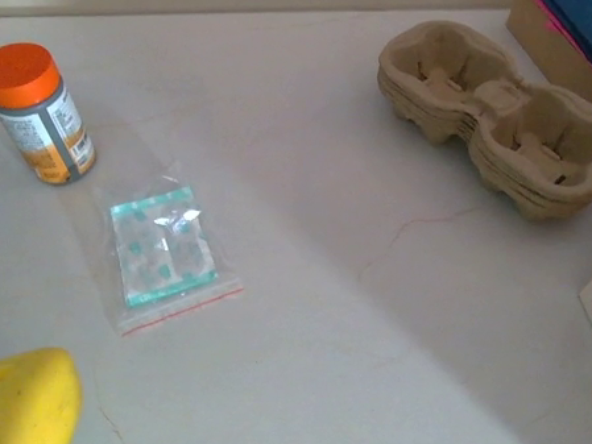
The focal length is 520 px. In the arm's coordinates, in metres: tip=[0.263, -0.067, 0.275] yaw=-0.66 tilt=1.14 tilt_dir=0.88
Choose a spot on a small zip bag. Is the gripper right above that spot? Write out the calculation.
Small zip bag: at (161, 257)
Spot straight below the gripper: below the picture
Offset right in the picture: about -0.115 m
Offset up in the picture: about 0.173 m
Picture right, in the arm's axes = (cos(yaw), sin(yaw)) = (cos(-0.66), sin(-0.66)) = (0.790, -0.613)
Picture up, in the arm's axes = (-sin(yaw), cos(yaw)) = (0.613, 0.790)
Move = offset right * picture right + offset up * picture up = -0.115 * (0.790, -0.613) + 0.173 * (0.613, 0.790) = (0.015, 0.207) m
Goal = tip + move = (0.263, -0.067) + (0.015, 0.207) = (0.278, 0.140) m
Length of the move = sqrt(0.015^2 + 0.207^2) = 0.208 m
Lined up (within 0.02 m)? 0.208 >= 0.02, so no
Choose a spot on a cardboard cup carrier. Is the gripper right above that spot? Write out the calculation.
Cardboard cup carrier: at (505, 116)
Spot straight below the gripper: below the picture
Offset right in the picture: about 0.151 m
Offset up in the picture: about 0.270 m
Picture right, in the arm's axes = (cos(yaw), sin(yaw)) = (cos(-0.66), sin(-0.66)) = (0.790, -0.613)
Picture up, in the arm's axes = (-sin(yaw), cos(yaw)) = (0.613, 0.790)
Move = offset right * picture right + offset up * picture up = 0.151 * (0.790, -0.613) + 0.270 * (0.613, 0.790) = (0.285, 0.121) m
Goal = tip + move = (0.263, -0.067) + (0.285, 0.121) = (0.548, 0.054) m
Length of the move = sqrt(0.285^2 + 0.121^2) = 0.310 m
Lined up (within 0.02 m)? 0.310 >= 0.02, so no
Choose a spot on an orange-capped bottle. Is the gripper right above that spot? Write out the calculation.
Orange-capped bottle: at (33, 113)
Spot straight below the gripper: below the picture
Offset right in the picture: about -0.204 m
Offset up in the picture: about 0.239 m
Picture right, in the arm's axes = (cos(yaw), sin(yaw)) = (cos(-0.66), sin(-0.66)) = (0.790, -0.613)
Picture up, in the arm's axes = (-sin(yaw), cos(yaw)) = (0.613, 0.790)
Move = offset right * picture right + offset up * picture up = -0.204 * (0.790, -0.613) + 0.239 * (0.613, 0.790) = (-0.015, 0.314) m
Goal = tip + move = (0.263, -0.067) + (-0.015, 0.314) = (0.248, 0.247) m
Length of the move = sqrt((-0.015)^2 + 0.314^2) = 0.314 m
Lined up (within 0.02 m)? 0.314 >= 0.02, so no
